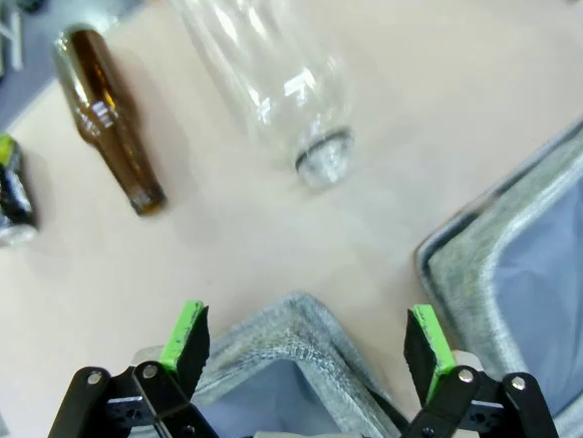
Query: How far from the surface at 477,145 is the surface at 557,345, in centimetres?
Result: I get 17.0 cm.
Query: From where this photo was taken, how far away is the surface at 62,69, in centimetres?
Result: Depth: 25.5 cm.
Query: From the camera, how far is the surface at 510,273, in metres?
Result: Estimated at 0.229 m.
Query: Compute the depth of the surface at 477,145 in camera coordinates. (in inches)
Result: Approximately 9.8 in.
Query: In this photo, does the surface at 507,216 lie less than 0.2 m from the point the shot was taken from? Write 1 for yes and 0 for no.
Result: 1
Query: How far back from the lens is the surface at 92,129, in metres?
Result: Roughly 0.246 m from the viewpoint.
